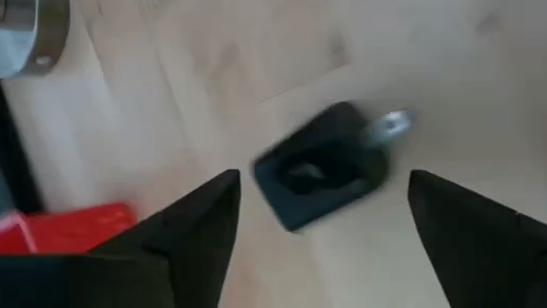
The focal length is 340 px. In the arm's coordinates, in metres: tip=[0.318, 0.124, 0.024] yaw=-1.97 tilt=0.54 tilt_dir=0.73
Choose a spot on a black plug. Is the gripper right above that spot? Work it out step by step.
Black plug: at (314, 170)
Going straight down, the gripper lands at: (328, 178)
Gap right in the image ≈ -0.005 m
Gap up in the image ≈ 0.001 m
Image right, in the arm's axes = (cos(yaw), sin(yaw)) = (cos(-1.97), sin(-1.97)) = (-0.389, -0.921)
Image up, in the arm's axes = (-sin(yaw), cos(yaw)) = (0.921, -0.389)
Move = gap right × image right + gap up × image up = -0.005 × (-0.389, -0.921) + 0.001 × (0.921, -0.389) = (0.003, 0.004) m
New position = tip + move = (0.318, 0.124) + (0.003, 0.004) = (0.321, 0.128) m
Length of the move = √(0.003² + 0.004²) = 0.005 m
Lined up (within 0.02 m)? 0.005 < 0.02, so yes
